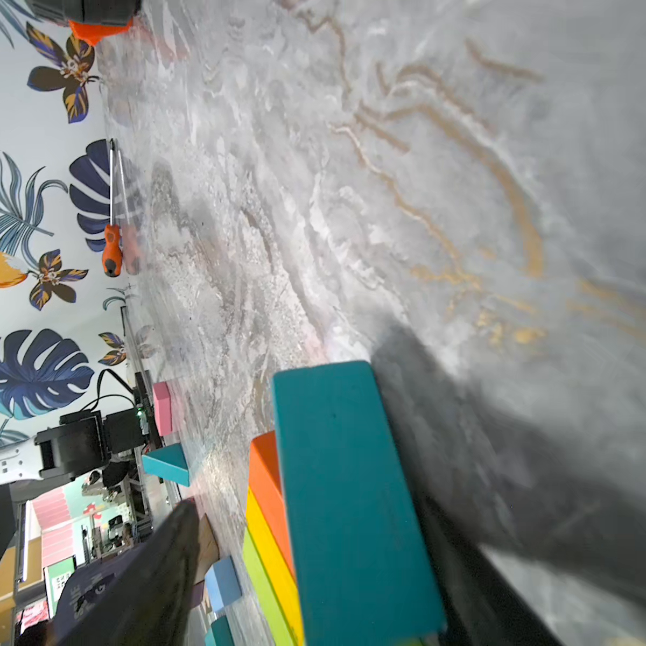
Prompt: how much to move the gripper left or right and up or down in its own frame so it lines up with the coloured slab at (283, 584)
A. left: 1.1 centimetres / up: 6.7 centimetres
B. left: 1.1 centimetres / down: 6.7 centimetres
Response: B. left: 1.1 centimetres / down: 6.7 centimetres

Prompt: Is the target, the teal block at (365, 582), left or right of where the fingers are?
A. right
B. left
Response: A. right

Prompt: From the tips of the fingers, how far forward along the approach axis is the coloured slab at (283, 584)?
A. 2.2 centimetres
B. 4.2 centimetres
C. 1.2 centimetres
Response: A. 2.2 centimetres

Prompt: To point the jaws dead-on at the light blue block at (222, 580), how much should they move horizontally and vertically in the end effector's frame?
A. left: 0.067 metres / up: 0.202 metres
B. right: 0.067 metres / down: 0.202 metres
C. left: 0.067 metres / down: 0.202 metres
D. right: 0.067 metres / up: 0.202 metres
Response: C. left: 0.067 metres / down: 0.202 metres

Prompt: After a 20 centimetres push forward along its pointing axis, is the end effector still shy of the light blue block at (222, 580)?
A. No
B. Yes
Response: A. No

